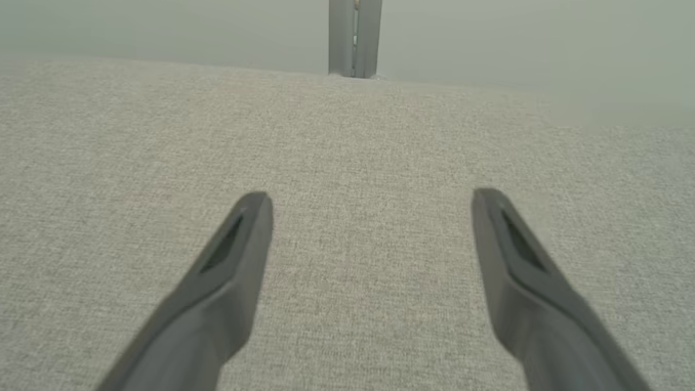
lens-to-point at 549,62 distance:
28.3 inches.
depth at the point at 685,221:
11.7 inches.
deeper object, the point at 156,143 vs the point at 668,297:
The point at 156,143.
